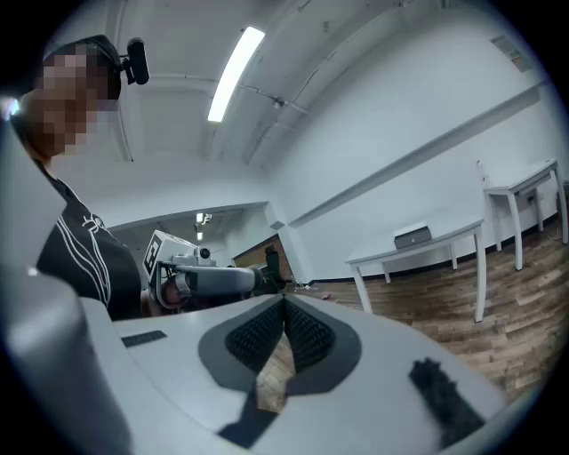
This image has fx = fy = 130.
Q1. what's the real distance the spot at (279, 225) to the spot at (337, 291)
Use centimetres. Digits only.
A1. 177

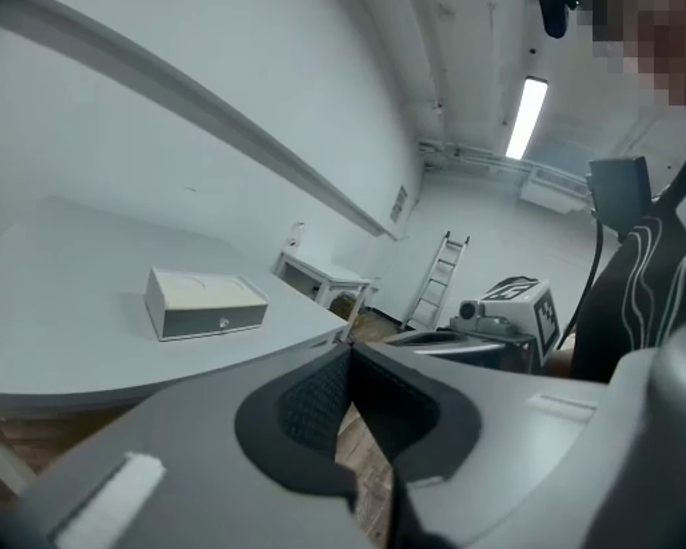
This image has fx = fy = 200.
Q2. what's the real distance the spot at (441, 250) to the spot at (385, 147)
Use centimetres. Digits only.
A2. 195

